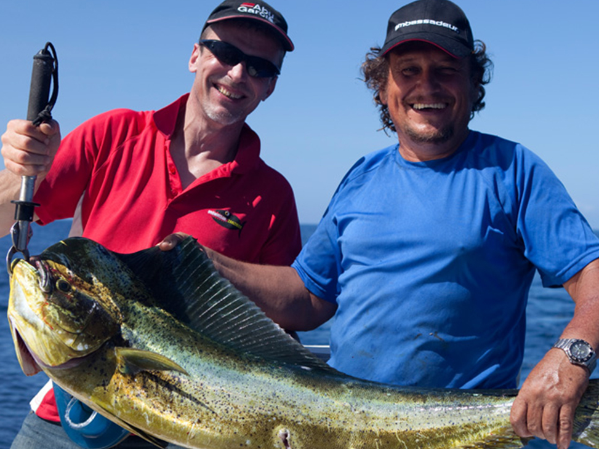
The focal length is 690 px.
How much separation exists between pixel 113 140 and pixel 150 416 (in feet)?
5.53

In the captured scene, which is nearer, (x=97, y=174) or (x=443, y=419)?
(x=443, y=419)

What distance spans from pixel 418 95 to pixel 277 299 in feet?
3.62

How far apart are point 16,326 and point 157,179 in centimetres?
135

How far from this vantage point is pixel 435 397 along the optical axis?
2198 millimetres

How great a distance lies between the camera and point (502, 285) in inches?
104

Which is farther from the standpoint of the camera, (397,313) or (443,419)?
(397,313)

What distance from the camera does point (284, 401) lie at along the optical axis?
2148 millimetres

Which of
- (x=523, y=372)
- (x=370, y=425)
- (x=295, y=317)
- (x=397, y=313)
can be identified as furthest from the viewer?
(x=523, y=372)

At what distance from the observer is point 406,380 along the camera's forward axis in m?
2.67

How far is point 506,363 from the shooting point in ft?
8.75

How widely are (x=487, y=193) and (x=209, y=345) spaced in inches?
48.3

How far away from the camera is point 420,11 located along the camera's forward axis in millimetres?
2963

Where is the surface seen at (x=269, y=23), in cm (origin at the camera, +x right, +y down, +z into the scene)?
(-14, -98, 336)

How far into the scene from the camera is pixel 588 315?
88.0 inches

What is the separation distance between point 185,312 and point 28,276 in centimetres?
50

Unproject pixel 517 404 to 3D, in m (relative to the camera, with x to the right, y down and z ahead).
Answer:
(0.68, 0.56, 2.09)

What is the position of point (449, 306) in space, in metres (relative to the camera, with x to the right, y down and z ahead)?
(0.58, 0.32, 2.61)

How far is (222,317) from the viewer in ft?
7.69

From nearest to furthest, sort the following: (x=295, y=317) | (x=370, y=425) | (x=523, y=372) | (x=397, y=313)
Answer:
(x=370, y=425) → (x=397, y=313) → (x=295, y=317) → (x=523, y=372)

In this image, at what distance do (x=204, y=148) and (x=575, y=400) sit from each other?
7.20 feet

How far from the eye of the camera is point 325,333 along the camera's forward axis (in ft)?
50.8

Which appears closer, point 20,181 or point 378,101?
point 20,181
